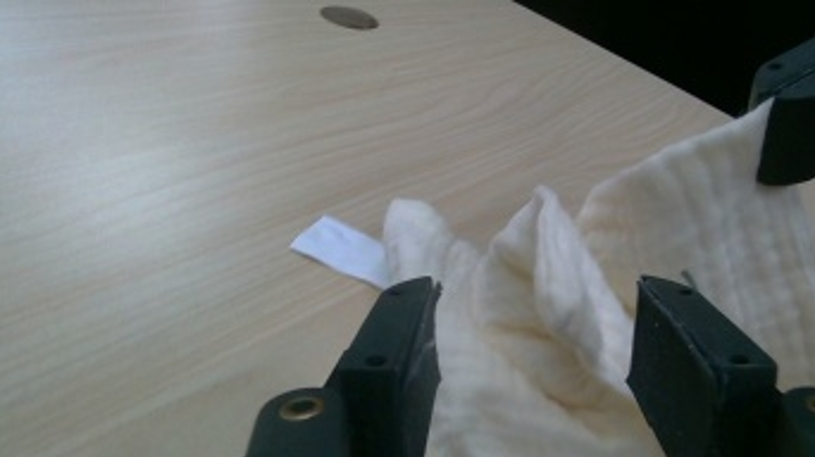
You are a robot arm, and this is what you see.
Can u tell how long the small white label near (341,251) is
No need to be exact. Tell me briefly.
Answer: Roughly 44 mm at its longest.
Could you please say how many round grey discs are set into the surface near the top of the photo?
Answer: There is one round grey disc.
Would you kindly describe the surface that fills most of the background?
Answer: It is a light surface with a wood-grain pattern.
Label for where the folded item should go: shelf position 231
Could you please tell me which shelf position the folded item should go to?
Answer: Shelf position 231
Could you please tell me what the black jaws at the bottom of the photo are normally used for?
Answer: Gripping and holding objects
